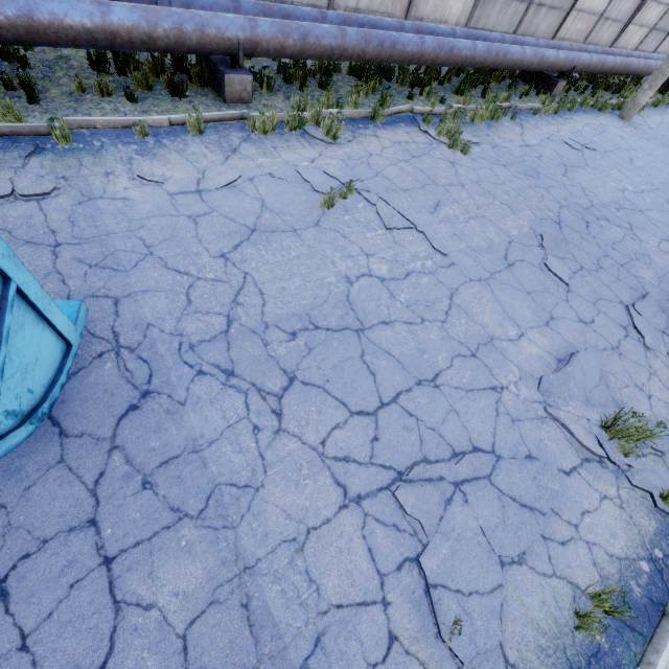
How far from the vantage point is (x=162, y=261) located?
4.14 metres

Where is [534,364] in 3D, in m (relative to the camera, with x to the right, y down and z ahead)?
(2.74, 0.41, 4.58)

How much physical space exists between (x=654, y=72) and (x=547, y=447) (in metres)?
16.2

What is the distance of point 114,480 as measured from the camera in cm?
276

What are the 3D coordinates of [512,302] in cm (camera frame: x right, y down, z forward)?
(278, -50, 522)

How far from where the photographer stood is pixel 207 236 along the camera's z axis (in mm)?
4551

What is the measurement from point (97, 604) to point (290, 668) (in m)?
1.42

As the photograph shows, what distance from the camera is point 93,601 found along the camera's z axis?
7.67ft

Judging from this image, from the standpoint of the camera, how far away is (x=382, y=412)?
366 cm

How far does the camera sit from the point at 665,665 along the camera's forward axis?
109 inches

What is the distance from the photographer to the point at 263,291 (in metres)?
4.24

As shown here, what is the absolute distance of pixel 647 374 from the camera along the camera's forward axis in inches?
196

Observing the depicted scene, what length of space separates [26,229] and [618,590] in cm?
736

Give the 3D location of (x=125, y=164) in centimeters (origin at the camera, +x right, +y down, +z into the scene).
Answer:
(-312, -255, 501)

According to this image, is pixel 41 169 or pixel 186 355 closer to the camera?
pixel 186 355

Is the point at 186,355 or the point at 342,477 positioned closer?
the point at 342,477

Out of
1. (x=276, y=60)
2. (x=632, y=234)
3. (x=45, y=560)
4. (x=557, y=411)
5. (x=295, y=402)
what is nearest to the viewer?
(x=45, y=560)

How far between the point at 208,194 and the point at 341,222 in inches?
81.1

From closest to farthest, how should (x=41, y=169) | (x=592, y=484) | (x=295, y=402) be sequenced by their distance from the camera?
(x=295, y=402) < (x=592, y=484) < (x=41, y=169)

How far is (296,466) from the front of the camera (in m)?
3.14

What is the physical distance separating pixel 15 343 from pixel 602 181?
482 inches

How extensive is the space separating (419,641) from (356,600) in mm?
562
